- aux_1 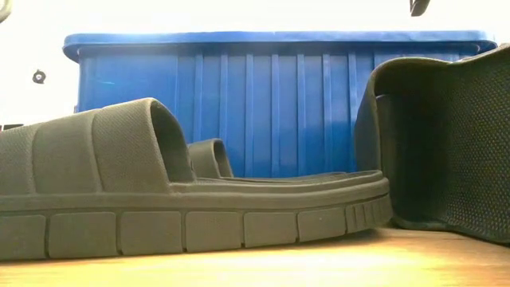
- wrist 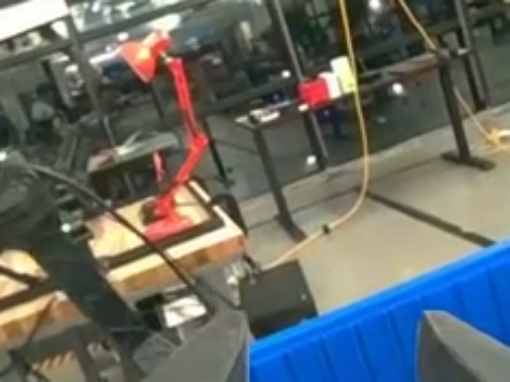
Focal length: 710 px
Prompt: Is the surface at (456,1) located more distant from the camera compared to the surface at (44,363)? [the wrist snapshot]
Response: yes

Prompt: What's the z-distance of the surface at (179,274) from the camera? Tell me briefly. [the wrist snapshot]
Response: 5.8 feet or so.

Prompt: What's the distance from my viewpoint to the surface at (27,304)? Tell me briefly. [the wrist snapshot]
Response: The camera is 6.0 feet from the surface at (27,304).

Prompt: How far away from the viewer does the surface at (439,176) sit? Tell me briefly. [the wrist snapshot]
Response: 16.5 feet, roughly.

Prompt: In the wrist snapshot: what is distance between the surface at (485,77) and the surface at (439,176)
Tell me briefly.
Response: Estimated: 2.9 feet.

